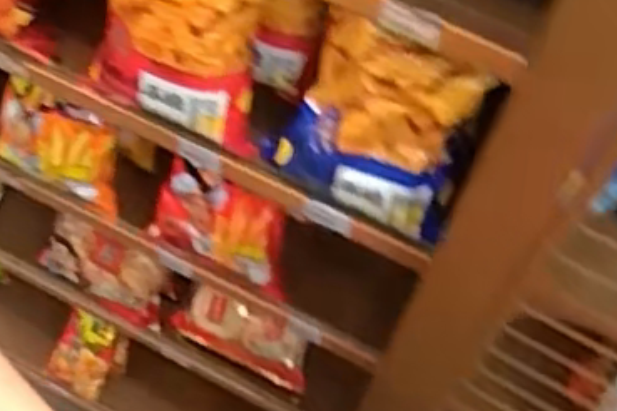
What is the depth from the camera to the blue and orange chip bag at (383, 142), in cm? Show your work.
Edge pixels: (416, 43), (348, 210)
Actual size across the line of sight ~ 13.9 cm
Size in pixels = sqrt((416 - 348)**2 + (210 - 43)**2) = 180 px
Focal length ~ 980 px
Distance = focal length * actual size / size in pixels = 980 * 13.9 / 180 = 75.7 cm
